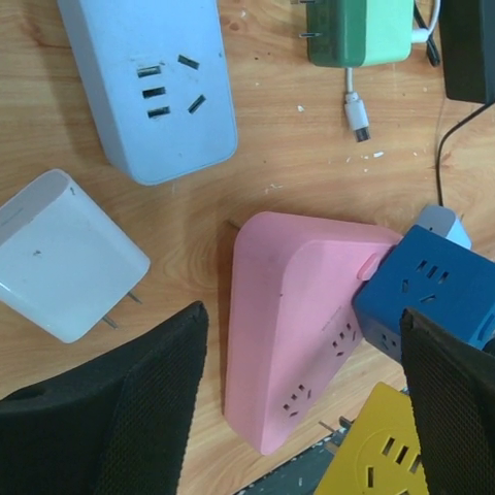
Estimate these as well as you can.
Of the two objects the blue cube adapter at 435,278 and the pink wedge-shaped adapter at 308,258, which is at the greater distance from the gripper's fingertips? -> The blue cube adapter.
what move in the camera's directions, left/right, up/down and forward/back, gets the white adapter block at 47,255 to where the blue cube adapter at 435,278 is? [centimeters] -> 14.6 centimetres to the right, 1.2 centimetres down and 8.6 centimetres forward.
